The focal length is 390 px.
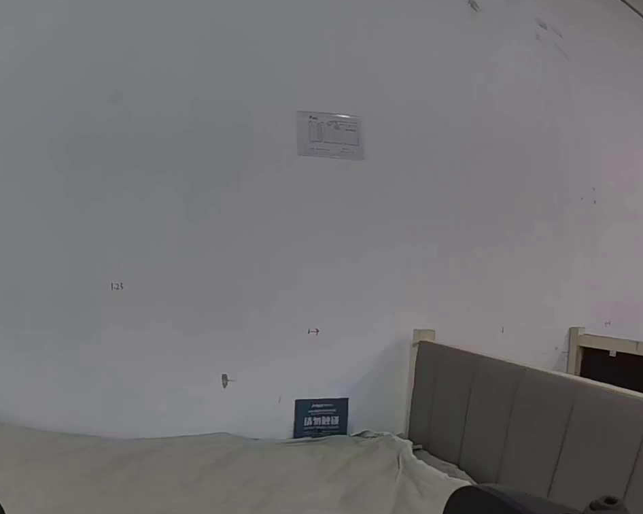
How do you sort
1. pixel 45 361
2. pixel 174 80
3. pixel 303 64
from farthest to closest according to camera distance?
1. pixel 303 64
2. pixel 174 80
3. pixel 45 361

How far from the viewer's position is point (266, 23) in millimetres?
1252

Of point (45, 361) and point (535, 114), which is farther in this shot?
point (535, 114)

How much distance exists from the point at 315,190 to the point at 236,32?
644mm

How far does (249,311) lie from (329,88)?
80.7 cm

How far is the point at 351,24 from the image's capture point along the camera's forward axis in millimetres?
1338

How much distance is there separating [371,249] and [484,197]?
525mm

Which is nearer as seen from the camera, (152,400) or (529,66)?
(152,400)

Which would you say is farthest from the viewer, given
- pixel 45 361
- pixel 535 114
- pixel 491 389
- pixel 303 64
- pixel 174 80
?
pixel 535 114

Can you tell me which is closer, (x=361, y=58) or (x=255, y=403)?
(x=255, y=403)

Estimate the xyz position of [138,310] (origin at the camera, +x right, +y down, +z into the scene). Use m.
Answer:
(-0.548, 0.156, 1.060)

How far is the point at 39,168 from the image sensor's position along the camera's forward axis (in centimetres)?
101.4

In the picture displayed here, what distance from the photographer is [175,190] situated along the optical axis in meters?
1.124

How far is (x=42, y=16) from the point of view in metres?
1.043

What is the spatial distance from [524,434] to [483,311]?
30.03 inches

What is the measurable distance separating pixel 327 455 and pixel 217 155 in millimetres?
951

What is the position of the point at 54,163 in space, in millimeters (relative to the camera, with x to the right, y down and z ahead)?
(-846, -334, 1028)

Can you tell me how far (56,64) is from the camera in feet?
3.443

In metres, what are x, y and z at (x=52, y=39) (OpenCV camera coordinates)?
(-0.925, -0.858, 1.050)

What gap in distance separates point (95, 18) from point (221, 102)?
627 mm

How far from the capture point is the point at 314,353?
1187 mm

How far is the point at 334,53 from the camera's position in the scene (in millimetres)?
1305

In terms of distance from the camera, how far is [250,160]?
1.192 m
